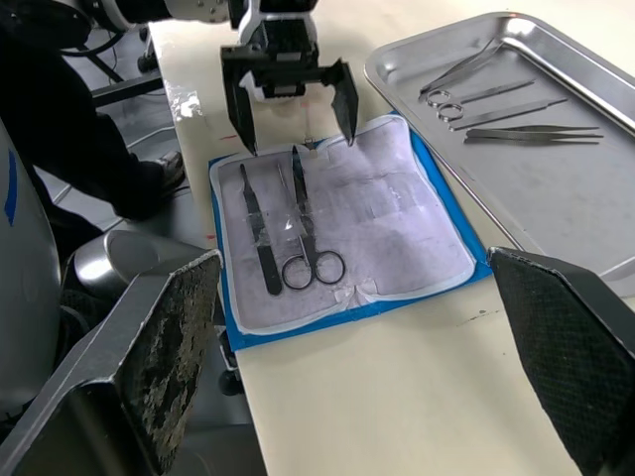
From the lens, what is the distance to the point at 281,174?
1.084ft

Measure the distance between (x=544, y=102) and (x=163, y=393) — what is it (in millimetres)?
417

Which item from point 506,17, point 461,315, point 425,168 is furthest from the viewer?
point 506,17

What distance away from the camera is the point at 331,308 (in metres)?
0.259

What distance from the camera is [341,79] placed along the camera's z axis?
30.7cm

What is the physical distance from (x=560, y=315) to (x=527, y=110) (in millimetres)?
355

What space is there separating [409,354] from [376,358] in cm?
2.1

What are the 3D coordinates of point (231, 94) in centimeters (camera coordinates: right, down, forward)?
(-6.3, -10.2, 28.4)

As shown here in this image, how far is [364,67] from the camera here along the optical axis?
15.55 inches

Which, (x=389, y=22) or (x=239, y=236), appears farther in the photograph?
(x=389, y=22)

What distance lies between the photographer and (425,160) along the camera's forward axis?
32.8 cm

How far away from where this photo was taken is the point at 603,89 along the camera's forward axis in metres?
0.354

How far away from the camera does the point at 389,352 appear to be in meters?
0.243

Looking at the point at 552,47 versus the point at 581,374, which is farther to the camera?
the point at 552,47

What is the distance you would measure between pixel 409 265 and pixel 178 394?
0.221m

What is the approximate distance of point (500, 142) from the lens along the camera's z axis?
34.3 cm

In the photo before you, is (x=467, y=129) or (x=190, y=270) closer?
(x=190, y=270)

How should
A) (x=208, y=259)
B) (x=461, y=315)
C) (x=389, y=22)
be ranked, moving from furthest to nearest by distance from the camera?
(x=389, y=22) → (x=461, y=315) → (x=208, y=259)

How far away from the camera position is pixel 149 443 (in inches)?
2.44

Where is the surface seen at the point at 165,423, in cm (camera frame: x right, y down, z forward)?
(-2.6, 3.3, 6.6)

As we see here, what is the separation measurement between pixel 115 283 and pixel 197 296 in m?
0.318

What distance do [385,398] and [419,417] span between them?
22mm

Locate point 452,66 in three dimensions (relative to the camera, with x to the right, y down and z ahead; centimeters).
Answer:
(14.1, -17.5, 40.4)
